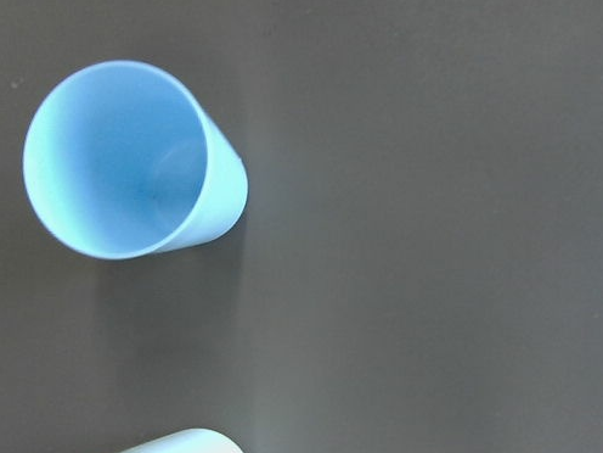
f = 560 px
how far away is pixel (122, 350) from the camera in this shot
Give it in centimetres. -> 29.8 centimetres
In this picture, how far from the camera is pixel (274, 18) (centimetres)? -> 29.7 centimetres
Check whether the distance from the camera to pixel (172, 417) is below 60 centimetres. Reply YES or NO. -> YES
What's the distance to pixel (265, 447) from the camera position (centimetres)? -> 27.9 centimetres
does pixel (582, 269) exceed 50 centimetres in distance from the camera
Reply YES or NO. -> NO
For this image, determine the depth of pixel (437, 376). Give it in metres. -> 0.265 metres
